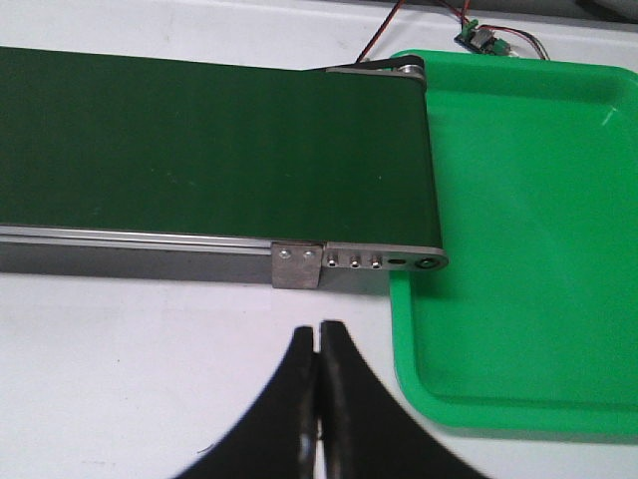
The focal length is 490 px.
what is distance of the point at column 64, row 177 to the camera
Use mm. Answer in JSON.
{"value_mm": 311}

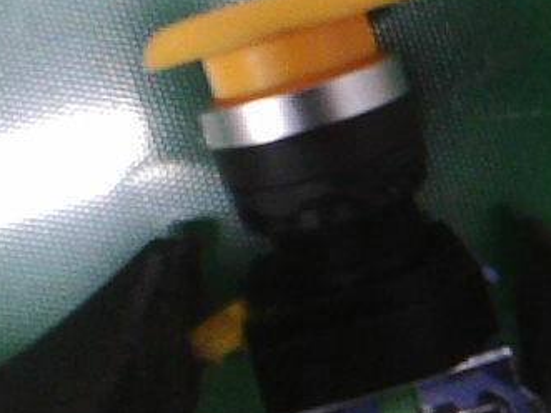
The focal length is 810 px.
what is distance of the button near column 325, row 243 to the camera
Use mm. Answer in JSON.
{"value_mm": 112}

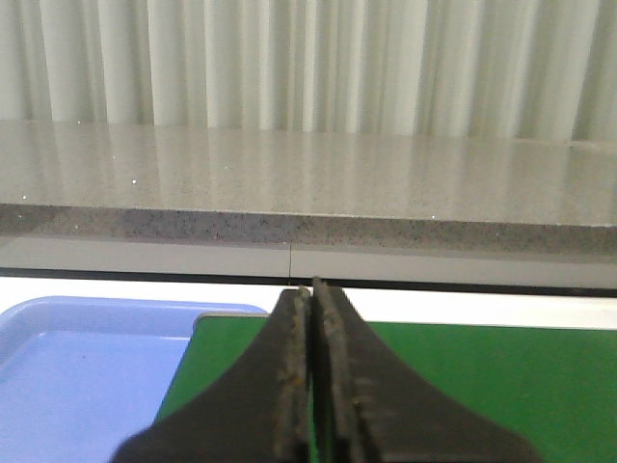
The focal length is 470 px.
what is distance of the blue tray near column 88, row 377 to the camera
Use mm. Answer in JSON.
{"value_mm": 421}

